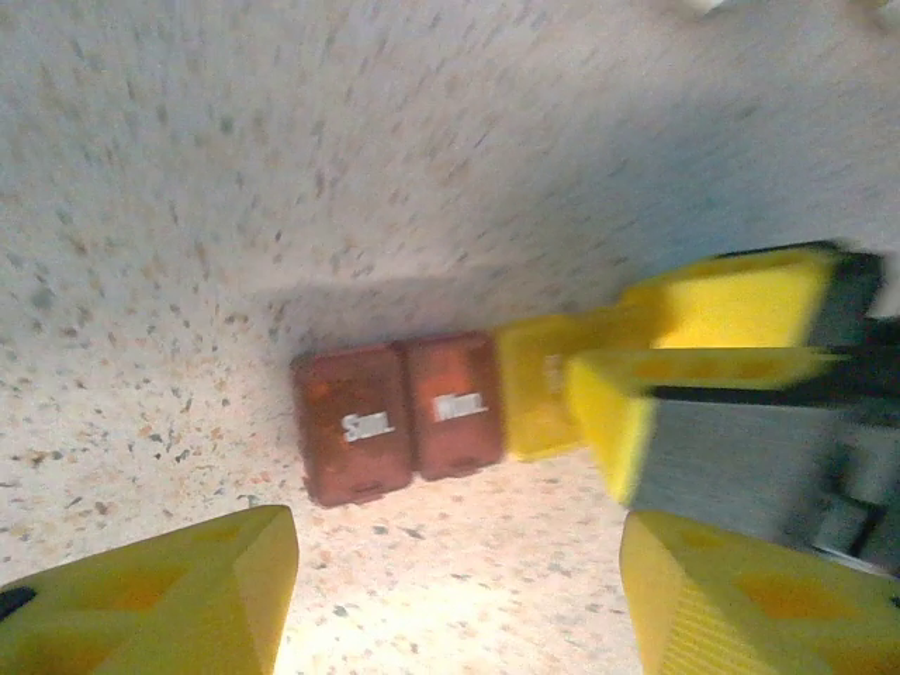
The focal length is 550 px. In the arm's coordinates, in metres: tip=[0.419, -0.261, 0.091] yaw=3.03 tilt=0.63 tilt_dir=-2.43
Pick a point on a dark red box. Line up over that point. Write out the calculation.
Dark red box: at (398, 422)
Spot straight below the gripper: (366, 464)
Gap right in the picture ≈ 0.009 m
Gap up in the picture ≈ 0.010 m
Picture right, in the arm's axes = (cos(yaw), sin(yaw)) = (cos(3.03), sin(3.03)) = (-0.994, 0.111)
Picture up, in the arm's axes = (-sin(yaw), cos(yaw)) = (-0.111, -0.994)
Move = gap right · picture right + gap up · picture up = 0.009 · (-0.994, 0.111) + 0.010 · (-0.111, -0.994) = (-0.010, -0.009) m
Goal = tip + move = (0.419, -0.261) + (-0.010, -0.009) = (0.409, -0.270) m
Length of the move = √((-0.010)² + (-0.009)²) = 0.013 m
Lined up to begin with (within 0.02 m)? 0.013 < 0.02, so yes
